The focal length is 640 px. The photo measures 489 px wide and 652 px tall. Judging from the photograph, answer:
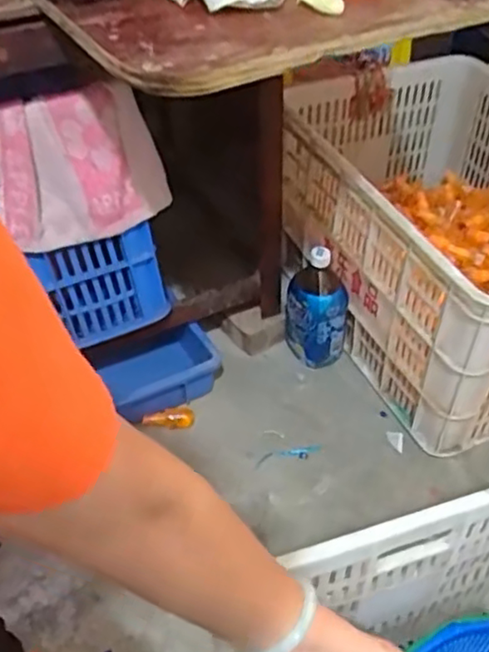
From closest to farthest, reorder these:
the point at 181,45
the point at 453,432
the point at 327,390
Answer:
1. the point at 181,45
2. the point at 453,432
3. the point at 327,390

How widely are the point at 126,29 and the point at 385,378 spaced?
63.1cm

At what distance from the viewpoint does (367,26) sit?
0.625m

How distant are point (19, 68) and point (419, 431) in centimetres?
69.5

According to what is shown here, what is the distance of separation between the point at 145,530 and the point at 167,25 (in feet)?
1.503

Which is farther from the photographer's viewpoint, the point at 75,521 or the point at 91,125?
the point at 91,125

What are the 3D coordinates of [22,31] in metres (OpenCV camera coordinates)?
(-0.216, -0.280, 0.735)

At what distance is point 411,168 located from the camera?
4.491 ft

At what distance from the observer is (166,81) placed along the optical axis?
56.8 centimetres

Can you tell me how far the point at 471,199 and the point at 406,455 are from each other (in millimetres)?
499

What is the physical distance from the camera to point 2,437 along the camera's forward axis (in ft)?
0.762

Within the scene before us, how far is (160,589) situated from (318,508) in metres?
0.549

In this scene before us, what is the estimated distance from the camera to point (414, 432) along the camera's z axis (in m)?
0.976

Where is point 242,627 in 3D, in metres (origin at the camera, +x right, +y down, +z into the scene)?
(-0.002, 0.210, 0.410)

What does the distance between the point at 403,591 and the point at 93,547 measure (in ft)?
1.355

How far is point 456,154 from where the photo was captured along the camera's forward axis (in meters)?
1.311

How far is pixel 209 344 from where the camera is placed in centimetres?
104.3

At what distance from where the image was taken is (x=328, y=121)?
1.257 meters

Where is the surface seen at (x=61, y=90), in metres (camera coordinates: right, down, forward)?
(-0.200, -0.250, 0.808)

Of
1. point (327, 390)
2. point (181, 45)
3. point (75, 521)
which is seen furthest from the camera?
point (327, 390)

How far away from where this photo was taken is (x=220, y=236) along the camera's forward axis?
54.28 inches

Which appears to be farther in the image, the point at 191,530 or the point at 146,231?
the point at 146,231

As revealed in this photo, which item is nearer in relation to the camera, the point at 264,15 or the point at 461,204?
the point at 264,15
